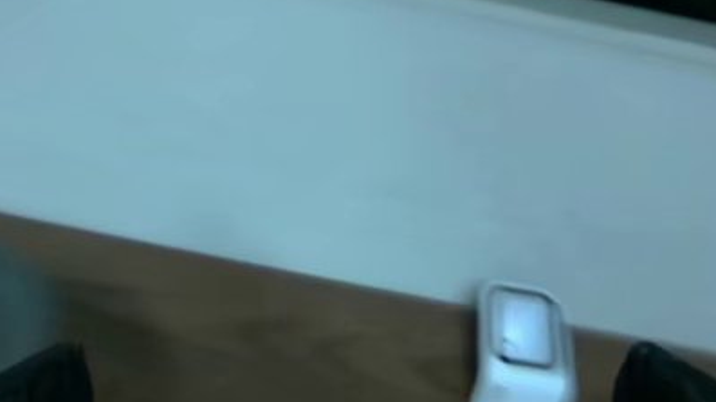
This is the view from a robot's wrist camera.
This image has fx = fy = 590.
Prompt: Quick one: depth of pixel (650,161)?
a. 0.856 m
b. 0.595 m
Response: b

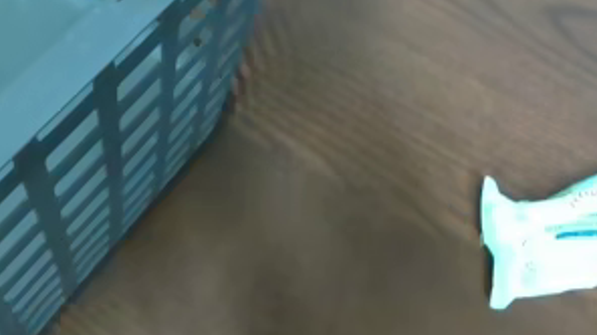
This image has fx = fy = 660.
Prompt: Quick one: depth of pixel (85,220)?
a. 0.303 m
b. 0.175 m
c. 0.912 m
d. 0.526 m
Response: a

